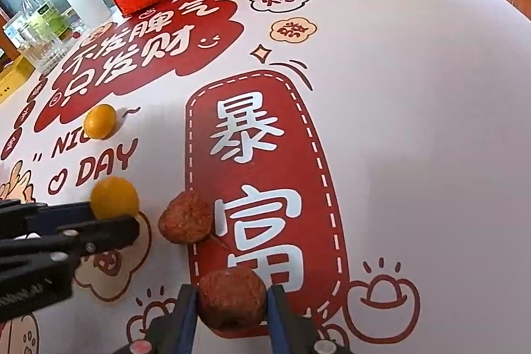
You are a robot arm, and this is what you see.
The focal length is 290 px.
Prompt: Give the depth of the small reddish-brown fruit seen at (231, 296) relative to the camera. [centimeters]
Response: 11.5 centimeters.

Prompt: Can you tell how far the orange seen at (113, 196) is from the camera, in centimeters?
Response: 16.6 centimeters.

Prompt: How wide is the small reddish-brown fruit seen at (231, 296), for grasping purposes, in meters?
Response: 0.028 meters.

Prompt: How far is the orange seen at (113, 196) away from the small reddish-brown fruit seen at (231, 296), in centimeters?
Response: 10.0 centimeters.

